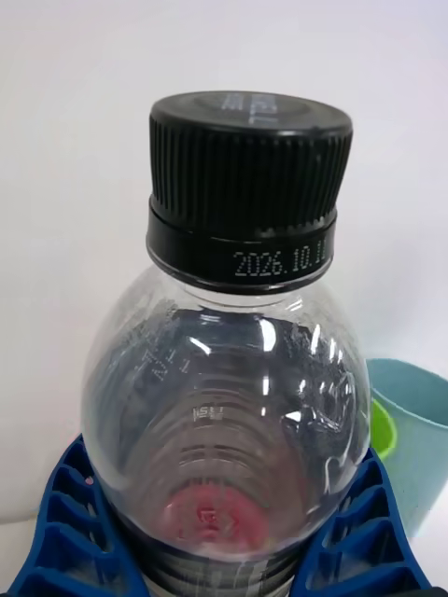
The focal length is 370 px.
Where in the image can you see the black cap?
[246, 178]

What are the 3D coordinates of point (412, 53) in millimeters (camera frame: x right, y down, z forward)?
(205, -267, 393)

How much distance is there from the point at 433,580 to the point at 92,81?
0.697 meters

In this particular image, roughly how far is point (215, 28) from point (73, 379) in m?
0.366

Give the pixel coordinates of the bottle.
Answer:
(234, 373)

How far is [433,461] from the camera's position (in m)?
0.442

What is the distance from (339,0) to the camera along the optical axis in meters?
0.345

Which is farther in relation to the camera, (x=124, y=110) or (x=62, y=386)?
(x=62, y=386)

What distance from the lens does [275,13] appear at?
32.9 centimetres

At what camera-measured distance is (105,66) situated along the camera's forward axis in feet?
0.980

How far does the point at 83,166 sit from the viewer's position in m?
0.322

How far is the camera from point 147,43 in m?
0.302

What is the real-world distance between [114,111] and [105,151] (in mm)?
34

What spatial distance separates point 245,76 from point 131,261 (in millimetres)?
208

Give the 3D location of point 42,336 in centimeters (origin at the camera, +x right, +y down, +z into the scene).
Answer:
(-18.0, 3.6, 36.4)

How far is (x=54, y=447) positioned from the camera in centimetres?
41.8

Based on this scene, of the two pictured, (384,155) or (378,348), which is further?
(378,348)

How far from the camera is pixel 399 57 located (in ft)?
1.280
